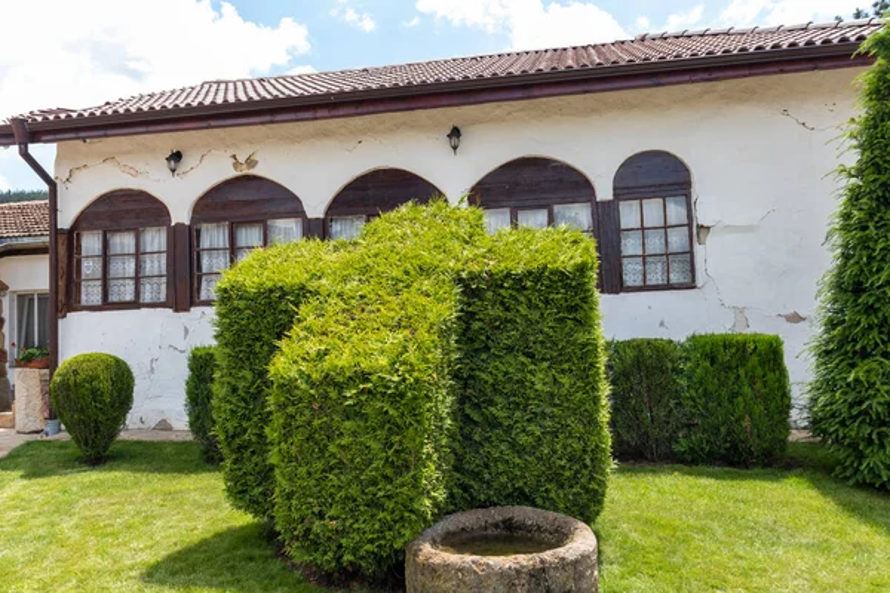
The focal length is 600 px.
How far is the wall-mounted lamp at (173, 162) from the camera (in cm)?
838.3
